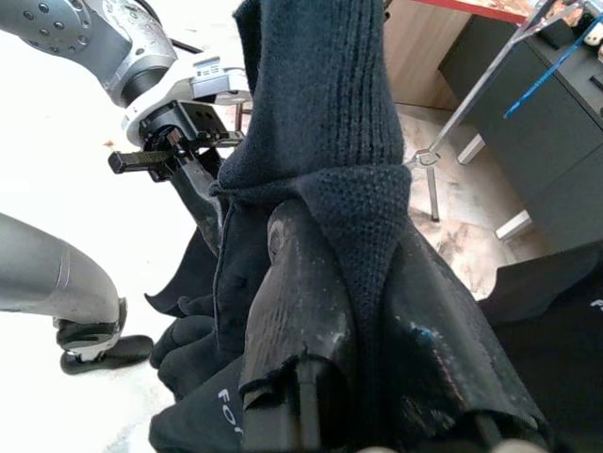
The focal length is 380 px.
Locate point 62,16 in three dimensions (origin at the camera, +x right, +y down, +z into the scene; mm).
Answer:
(-162, -138, 256)

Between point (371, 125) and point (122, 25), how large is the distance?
283mm

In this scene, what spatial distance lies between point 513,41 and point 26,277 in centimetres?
102.1

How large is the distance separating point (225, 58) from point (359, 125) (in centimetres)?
19.9

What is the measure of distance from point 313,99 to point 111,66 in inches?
10.69

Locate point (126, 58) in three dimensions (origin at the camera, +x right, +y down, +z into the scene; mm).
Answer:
(-127, -118, 274)

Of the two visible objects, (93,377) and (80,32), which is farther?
(93,377)

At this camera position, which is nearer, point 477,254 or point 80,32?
point 80,32

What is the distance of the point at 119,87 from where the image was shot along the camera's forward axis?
0.925 ft

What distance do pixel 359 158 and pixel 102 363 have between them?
94.1cm

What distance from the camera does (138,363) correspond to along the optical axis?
34.19 inches

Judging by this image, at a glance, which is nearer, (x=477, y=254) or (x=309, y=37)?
(x=309, y=37)

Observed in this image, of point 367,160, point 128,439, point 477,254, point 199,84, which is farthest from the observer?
point 477,254

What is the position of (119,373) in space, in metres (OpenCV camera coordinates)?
(-0.412, 0.341, 0.851)

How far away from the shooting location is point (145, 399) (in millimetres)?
843

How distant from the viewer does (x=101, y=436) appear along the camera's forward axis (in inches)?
31.07

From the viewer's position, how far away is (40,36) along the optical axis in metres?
0.262

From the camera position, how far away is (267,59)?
0.245ft

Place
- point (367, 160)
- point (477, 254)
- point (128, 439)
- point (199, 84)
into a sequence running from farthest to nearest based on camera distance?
1. point (477, 254)
2. point (128, 439)
3. point (199, 84)
4. point (367, 160)

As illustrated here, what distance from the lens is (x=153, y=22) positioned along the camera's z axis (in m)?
0.293

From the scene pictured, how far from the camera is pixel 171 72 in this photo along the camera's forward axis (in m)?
0.244

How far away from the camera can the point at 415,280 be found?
0.056 m

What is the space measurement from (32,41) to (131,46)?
66 mm
